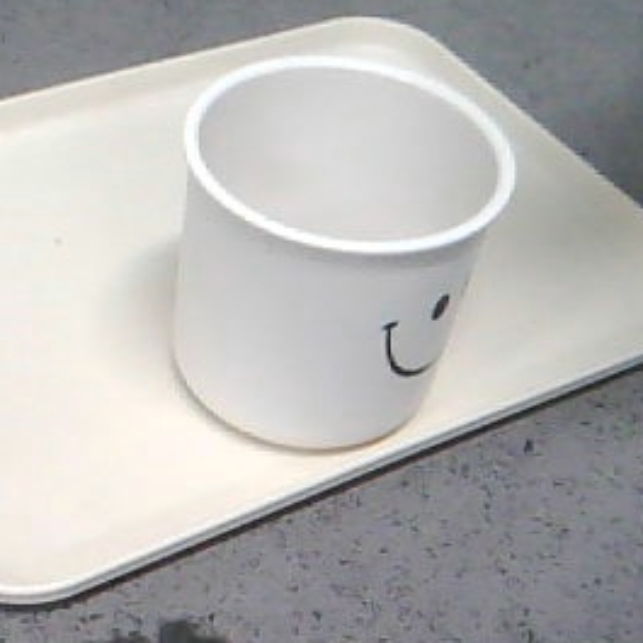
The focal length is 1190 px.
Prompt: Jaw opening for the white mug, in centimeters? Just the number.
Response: 8.1

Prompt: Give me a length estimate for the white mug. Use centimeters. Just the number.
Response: 11.9

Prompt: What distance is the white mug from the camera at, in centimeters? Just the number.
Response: 38.7

